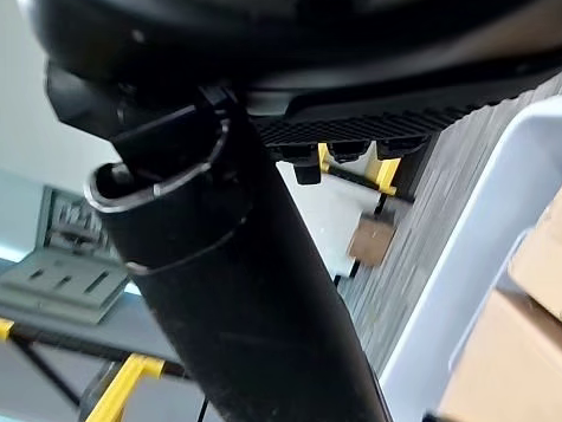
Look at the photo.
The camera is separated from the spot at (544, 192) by 46 centimetres.
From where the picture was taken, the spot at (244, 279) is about 7 centimetres away.
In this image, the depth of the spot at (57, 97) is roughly 7 centimetres.
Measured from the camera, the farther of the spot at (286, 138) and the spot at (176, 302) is the spot at (286, 138).
